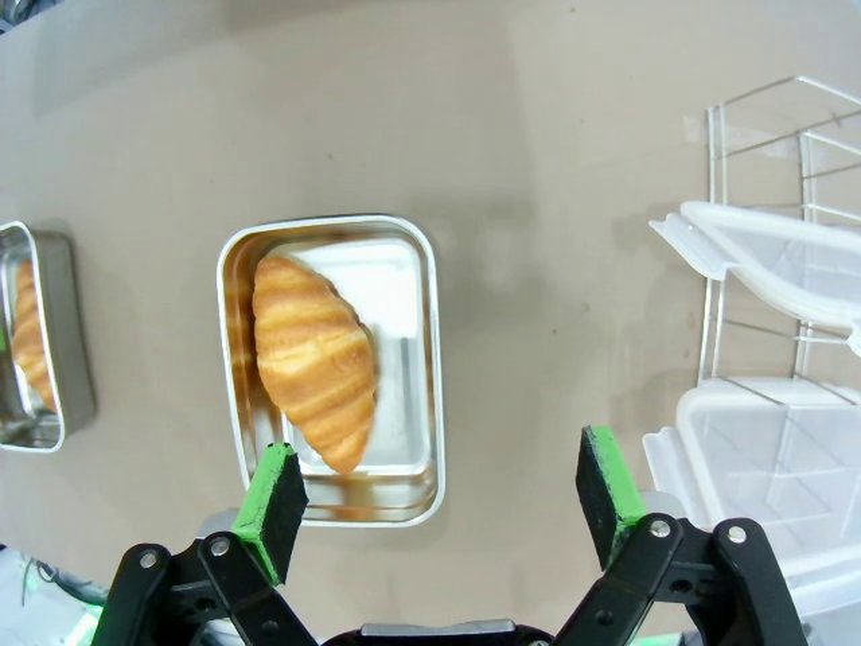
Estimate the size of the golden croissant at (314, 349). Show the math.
Real span ≈ 12.1 cm
Edges: (307, 270), (325, 460)
Apparent span = sqrt((325 - 307)^2 + (460 - 270)^2) = 191 px
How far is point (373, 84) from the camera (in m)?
0.294
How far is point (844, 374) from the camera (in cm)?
29.9
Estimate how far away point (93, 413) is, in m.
0.347
